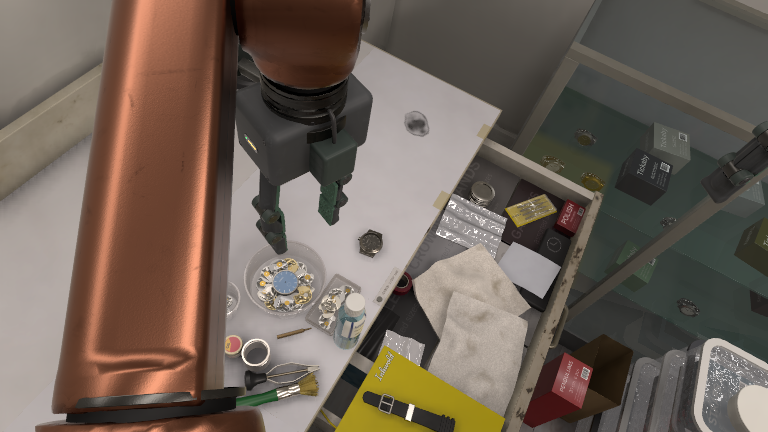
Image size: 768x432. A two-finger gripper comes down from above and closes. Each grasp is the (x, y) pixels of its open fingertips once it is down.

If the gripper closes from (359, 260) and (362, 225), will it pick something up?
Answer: No

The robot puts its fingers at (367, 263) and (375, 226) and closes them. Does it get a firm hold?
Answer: Yes

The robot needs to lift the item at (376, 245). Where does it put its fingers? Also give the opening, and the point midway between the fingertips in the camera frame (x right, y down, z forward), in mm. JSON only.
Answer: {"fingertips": [[365, 260], [374, 227]], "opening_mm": 63, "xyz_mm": [-22, 45, 774]}

